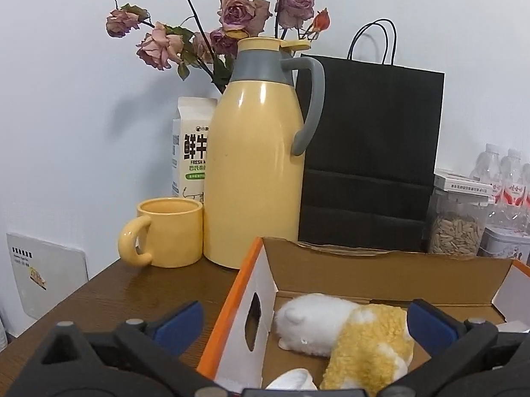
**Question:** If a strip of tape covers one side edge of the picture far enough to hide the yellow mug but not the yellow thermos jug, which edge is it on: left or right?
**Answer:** Left.

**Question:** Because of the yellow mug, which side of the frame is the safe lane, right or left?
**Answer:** Right.

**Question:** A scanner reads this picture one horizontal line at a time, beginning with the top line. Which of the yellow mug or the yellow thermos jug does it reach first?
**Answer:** The yellow thermos jug.

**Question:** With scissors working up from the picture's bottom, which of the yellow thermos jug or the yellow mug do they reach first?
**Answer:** The yellow mug.

